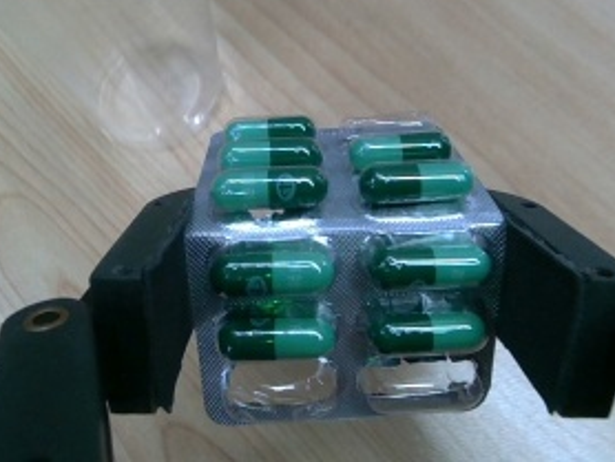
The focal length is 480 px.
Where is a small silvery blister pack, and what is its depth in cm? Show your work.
Pixel: (346, 231)
Edge pixels: (190, 274), (503, 257)
Span in the image = sqrt((503 - 190)^2 + (274 - 257)^2) = 313 px
Actual span: about 5.5 cm
Distance = focal length * actual span / span in the image = 480 * 5.5 / 313 = 8.4 cm
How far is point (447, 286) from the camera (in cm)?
8.1
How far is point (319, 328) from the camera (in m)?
0.08
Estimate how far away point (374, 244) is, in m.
0.08
